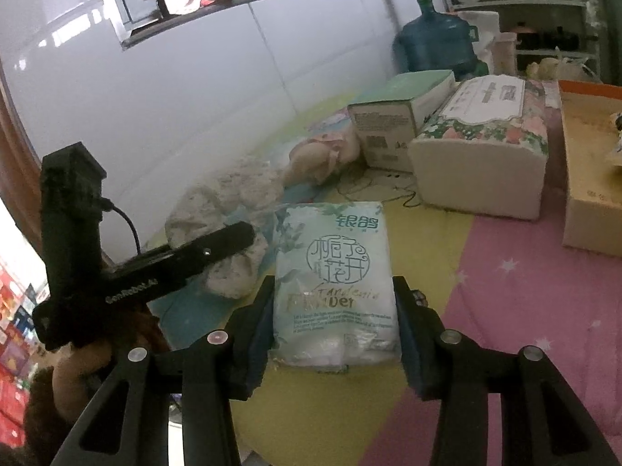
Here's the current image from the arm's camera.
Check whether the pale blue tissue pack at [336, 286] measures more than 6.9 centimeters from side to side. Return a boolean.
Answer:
false
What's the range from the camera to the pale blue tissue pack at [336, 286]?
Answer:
Relative to the camera, the pale blue tissue pack at [336, 286] sits at a depth of 9.9 centimeters.
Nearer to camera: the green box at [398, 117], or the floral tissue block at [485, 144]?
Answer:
For the green box at [398, 117] versus the floral tissue block at [485, 144], closer to the camera is the floral tissue block.
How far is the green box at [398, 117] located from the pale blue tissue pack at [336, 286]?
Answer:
Between the green box at [398, 117] and the pale blue tissue pack at [336, 286], the distance is 14.7 centimeters.
